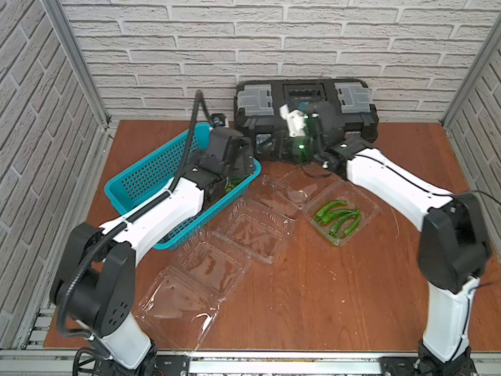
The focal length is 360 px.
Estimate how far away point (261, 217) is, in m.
0.97
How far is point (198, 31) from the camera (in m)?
1.03
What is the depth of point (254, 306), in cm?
85.4
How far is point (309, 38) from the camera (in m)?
1.04
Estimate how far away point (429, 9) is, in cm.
96.9
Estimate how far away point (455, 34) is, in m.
1.02
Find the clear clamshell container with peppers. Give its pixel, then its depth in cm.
(189, 291), 83.4 cm
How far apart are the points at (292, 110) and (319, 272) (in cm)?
41.2
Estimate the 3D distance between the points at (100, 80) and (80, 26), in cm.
19.2
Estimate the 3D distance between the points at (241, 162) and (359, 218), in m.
0.39
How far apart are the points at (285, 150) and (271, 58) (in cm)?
40.7
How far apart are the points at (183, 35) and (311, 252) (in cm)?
70.1
